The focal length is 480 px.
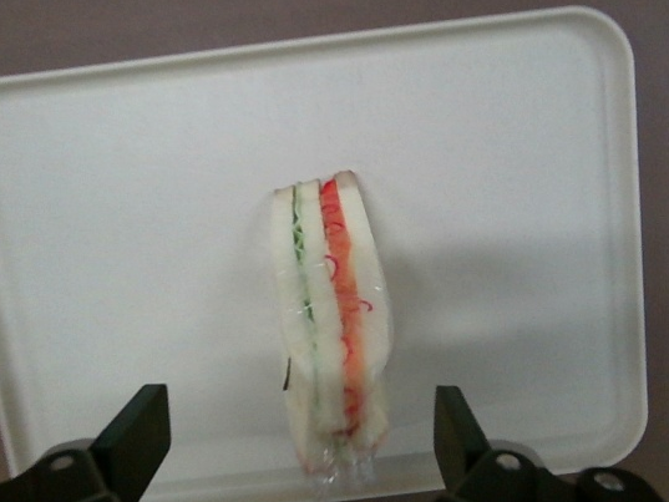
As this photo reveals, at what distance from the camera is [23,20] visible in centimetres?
26.2

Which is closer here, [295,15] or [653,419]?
[295,15]

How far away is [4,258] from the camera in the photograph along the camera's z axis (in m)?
0.280

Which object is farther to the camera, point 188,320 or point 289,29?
point 188,320

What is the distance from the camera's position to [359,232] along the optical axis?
9.55 inches

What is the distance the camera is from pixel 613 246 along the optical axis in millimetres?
279

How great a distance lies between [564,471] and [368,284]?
0.189 m

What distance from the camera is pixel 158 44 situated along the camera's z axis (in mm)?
264

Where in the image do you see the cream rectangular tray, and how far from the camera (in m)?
[90,184], 0.274 m

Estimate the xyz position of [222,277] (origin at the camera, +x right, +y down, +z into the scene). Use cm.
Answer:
(-6.5, 1.5, 28.2)

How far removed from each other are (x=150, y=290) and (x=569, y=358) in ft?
0.829

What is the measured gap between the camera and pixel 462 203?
276mm

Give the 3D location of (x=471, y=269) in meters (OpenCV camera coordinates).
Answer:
(0.080, 0.011, 0.281)

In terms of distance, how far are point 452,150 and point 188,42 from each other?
158mm

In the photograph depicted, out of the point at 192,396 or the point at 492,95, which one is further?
the point at 192,396

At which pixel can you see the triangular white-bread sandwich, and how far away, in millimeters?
(328, 328), 217 millimeters

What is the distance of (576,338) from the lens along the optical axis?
0.287 m

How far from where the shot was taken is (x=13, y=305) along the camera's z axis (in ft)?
0.932

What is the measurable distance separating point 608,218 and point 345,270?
163mm
